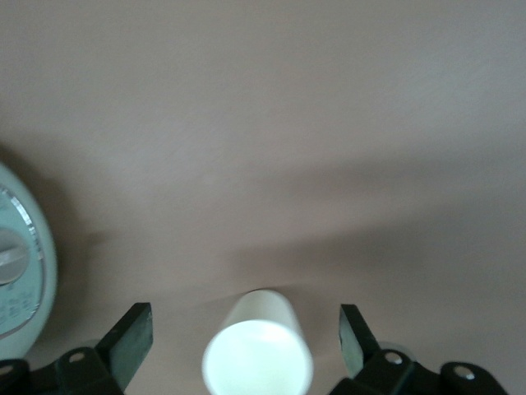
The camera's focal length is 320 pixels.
| white cup position in the image | (x=257, y=344) |
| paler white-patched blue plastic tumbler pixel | not in the image |
